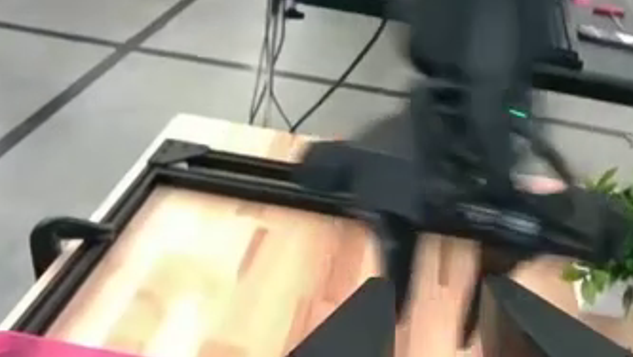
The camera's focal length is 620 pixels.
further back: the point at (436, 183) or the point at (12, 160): The point at (12, 160)
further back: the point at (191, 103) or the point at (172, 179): The point at (191, 103)
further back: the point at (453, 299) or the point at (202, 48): The point at (202, 48)
